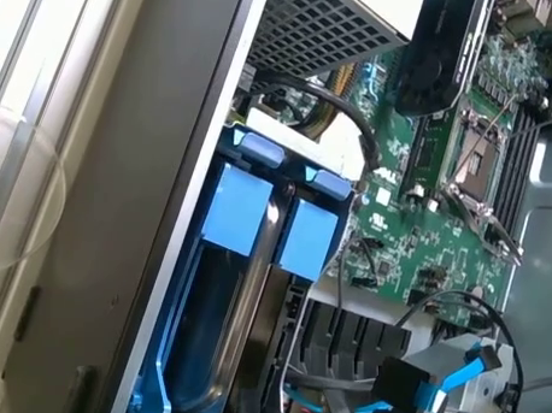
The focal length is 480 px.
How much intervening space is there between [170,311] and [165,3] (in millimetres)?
154

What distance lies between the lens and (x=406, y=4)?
18.6 cm

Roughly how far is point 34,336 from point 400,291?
0.29 m

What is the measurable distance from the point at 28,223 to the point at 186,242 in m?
0.14

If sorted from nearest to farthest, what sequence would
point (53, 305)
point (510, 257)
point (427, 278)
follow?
point (53, 305)
point (427, 278)
point (510, 257)

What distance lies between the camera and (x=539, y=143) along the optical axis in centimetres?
50.5

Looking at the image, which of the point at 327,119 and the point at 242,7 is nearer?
the point at 242,7

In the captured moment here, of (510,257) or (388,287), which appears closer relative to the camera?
(388,287)

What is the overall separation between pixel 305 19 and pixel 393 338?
19.4cm

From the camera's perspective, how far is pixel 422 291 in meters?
0.40

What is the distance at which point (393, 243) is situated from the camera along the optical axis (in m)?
0.40

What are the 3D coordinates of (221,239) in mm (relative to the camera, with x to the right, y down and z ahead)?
(-18, 11, 156)

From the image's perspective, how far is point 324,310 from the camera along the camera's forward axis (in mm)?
260

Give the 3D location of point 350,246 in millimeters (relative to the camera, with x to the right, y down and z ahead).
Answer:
(57, 31, 366)

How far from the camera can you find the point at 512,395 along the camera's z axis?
1.070 feet

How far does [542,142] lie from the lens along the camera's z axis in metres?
0.51

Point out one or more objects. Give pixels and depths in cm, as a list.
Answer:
- disk (240, 330): 16.9 cm

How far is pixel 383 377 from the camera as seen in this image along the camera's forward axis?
15.2 cm
